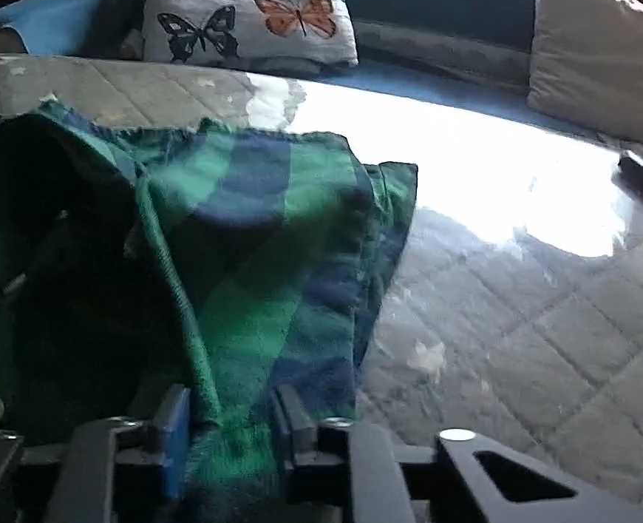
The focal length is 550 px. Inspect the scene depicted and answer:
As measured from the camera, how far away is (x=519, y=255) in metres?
0.327

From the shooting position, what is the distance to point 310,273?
0.886 ft

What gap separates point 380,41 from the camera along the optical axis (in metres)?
1.677

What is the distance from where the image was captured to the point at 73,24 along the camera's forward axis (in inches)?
55.41

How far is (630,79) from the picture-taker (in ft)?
4.746

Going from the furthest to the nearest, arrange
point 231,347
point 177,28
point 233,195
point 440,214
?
point 177,28 > point 440,214 > point 233,195 > point 231,347

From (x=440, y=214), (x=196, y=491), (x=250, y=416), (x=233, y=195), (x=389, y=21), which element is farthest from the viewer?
(x=389, y=21)

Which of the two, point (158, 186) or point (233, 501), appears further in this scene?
point (158, 186)

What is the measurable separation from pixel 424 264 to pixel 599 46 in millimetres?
1550

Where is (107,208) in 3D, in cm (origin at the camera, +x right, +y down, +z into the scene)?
(-9.2, -2.3, 22.4)

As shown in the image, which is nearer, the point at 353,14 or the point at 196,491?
the point at 196,491

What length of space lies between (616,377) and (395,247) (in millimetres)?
142

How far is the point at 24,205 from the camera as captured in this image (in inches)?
10.01

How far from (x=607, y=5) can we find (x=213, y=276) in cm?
169.3

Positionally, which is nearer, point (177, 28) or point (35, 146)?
point (35, 146)

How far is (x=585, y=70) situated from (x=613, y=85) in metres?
0.098

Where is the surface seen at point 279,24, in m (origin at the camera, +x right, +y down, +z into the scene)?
(-0.101, -0.658, 1.434)

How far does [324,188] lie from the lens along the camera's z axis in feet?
0.966

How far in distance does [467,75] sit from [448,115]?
1.316 m

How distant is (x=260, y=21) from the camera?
4.680 ft

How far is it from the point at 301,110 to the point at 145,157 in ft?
0.504

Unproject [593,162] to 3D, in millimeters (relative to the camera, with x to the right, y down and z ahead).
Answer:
(256, -90, 462)

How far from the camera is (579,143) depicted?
1.614ft
